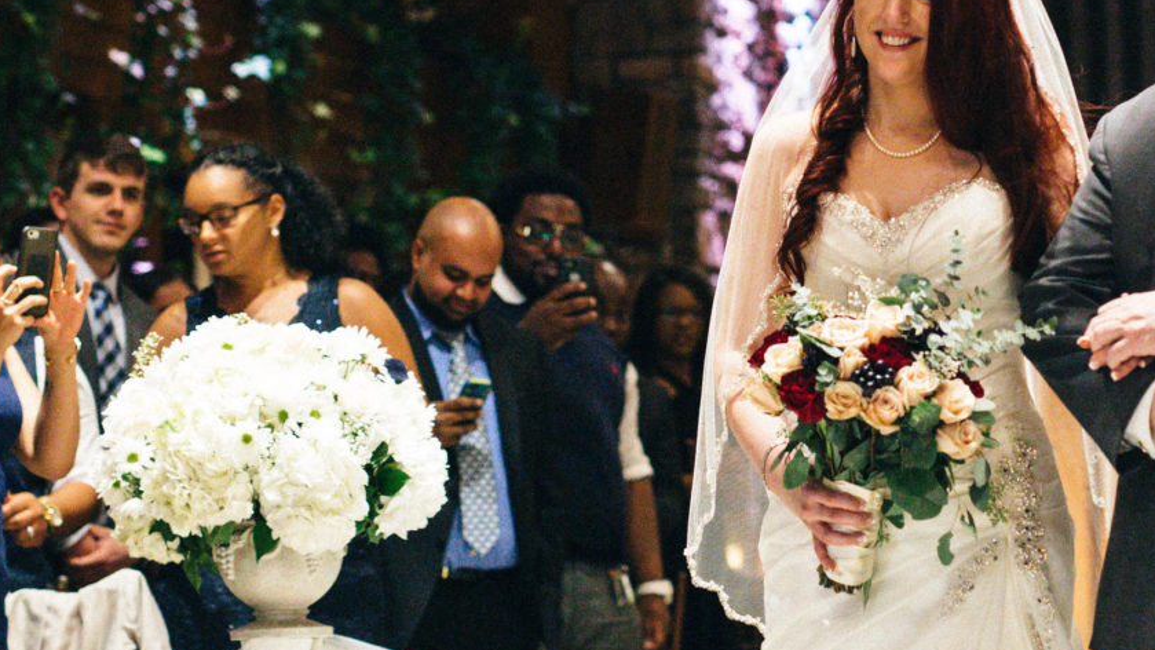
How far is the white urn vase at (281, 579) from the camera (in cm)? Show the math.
Endpoints: (219, 569), (340, 569)
Real size ≈ 17.5 cm
Apparent size = 340 − 219 = 121 px
Focal length ≈ 2740 px
Distance from the camera = focal length × real size ÷ apparent size = 2740 × 17.5 ÷ 121 = 396.3 cm
